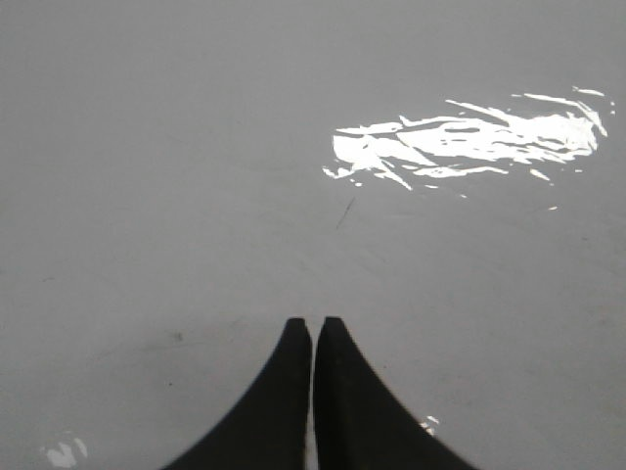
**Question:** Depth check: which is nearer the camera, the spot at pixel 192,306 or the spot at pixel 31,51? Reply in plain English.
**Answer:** The spot at pixel 192,306 is in front.

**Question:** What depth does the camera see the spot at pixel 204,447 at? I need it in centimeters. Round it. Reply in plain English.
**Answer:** 6 cm from the camera.

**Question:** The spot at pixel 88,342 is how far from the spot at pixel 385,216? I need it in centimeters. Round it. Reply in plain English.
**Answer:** 13 cm or so.

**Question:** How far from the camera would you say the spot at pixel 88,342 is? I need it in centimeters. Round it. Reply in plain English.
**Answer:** Close to 20 cm.

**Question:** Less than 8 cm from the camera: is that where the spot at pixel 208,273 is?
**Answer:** no

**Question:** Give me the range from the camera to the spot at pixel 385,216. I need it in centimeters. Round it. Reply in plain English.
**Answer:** Roughly 22 cm.

